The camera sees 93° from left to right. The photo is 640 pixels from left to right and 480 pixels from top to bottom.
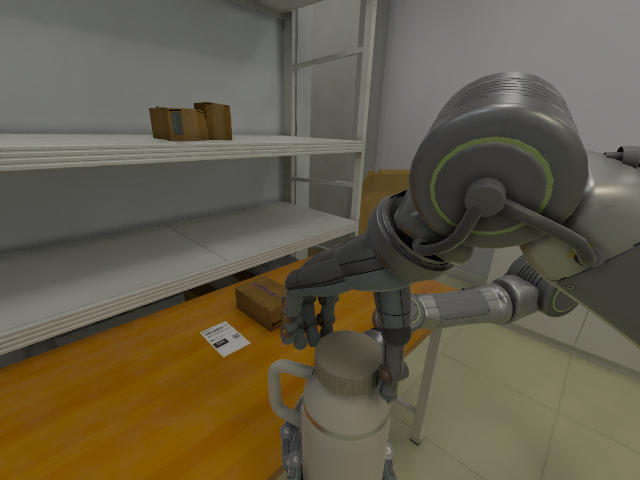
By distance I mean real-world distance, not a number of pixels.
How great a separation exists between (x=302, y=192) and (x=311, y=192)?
1314 millimetres

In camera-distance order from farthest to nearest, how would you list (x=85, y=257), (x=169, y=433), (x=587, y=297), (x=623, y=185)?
(x=85, y=257)
(x=169, y=433)
(x=587, y=297)
(x=623, y=185)

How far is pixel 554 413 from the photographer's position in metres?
1.523

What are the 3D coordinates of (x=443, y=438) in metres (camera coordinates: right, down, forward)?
(0.556, 0.894, 1.379)

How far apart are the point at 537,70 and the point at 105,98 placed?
2.612 m

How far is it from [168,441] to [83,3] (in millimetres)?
1375

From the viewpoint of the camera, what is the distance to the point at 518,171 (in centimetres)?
12.6

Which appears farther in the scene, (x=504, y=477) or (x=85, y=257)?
(x=504, y=477)

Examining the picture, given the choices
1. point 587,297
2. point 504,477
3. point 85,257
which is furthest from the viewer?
point 504,477

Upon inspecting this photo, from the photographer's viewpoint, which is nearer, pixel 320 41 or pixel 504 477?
pixel 504 477

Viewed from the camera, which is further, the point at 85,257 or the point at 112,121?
the point at 112,121

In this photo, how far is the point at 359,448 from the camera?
1.010 ft

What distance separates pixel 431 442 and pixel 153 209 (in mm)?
1621

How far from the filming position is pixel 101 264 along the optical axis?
99.7 centimetres

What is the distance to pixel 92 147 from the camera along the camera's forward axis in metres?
0.693

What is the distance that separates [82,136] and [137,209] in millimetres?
397

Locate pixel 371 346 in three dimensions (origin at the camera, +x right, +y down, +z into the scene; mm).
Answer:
(56, 116, 332)

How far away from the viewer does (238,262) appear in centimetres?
107.3

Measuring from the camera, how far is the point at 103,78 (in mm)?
1132

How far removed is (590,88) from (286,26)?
196.9cm

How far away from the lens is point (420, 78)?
269.2cm

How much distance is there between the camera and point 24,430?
0.568 meters

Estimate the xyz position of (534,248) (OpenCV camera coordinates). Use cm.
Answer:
(10.8, 0.4, 15.4)
